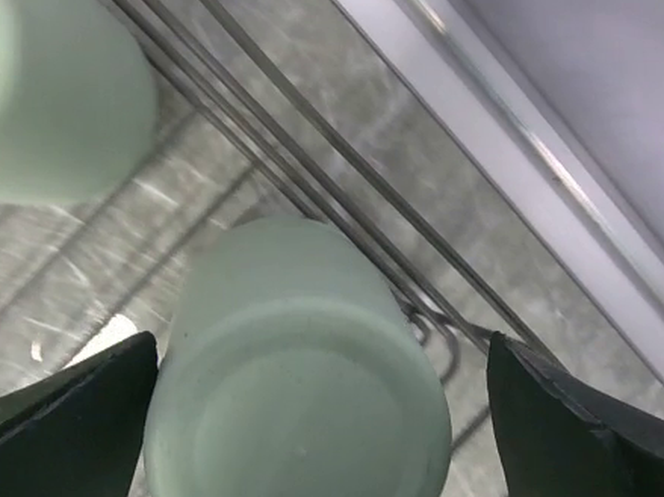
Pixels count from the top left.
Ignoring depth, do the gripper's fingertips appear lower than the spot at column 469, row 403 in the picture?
no
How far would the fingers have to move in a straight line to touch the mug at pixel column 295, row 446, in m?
0.040
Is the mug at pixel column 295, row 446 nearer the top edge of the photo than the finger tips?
no
